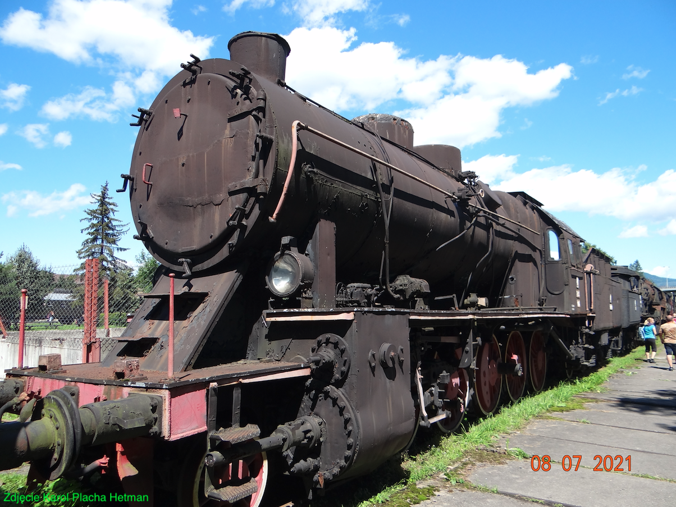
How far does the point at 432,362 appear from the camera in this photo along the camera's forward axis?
17.3ft

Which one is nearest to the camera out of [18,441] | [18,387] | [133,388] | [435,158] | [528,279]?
[18,441]

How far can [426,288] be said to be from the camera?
16.5ft

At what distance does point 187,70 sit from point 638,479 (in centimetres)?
536

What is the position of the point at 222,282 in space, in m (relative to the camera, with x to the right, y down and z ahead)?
(-0.87, 0.22, 3.70)

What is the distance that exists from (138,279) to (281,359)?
17.3m

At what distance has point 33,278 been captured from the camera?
10.5 metres

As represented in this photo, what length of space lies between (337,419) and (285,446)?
1.38 feet

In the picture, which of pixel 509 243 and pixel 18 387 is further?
pixel 509 243

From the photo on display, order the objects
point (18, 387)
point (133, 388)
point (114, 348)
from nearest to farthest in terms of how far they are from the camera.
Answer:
point (133, 388), point (18, 387), point (114, 348)

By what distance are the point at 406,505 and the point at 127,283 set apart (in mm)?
6366

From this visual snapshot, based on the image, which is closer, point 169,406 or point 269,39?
point 169,406

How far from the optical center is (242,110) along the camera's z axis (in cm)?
378

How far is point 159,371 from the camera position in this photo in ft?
10.6

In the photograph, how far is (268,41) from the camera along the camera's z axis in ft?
14.8

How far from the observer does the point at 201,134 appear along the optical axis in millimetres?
4067

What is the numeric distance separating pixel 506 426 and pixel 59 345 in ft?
23.0

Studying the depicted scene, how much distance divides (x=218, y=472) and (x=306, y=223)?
6.28 ft

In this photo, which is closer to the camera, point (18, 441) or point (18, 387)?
point (18, 441)

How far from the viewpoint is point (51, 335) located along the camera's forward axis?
33.8ft

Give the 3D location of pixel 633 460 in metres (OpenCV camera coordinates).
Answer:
(2.92, 2.05, 4.87)

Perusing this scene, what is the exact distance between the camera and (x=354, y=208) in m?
4.34

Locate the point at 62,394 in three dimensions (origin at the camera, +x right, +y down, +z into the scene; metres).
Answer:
(-1.40, 0.72, 2.49)
